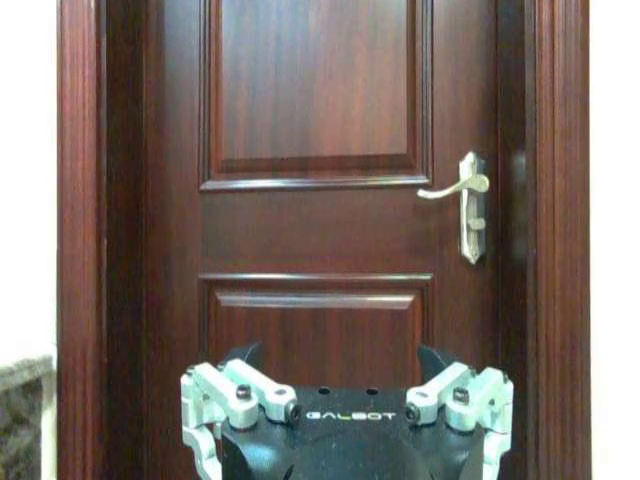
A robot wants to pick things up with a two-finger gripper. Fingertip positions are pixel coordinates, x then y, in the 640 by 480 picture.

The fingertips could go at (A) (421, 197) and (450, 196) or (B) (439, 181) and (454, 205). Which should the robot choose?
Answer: B

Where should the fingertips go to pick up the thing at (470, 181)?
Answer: [[447, 179], [449, 204]]

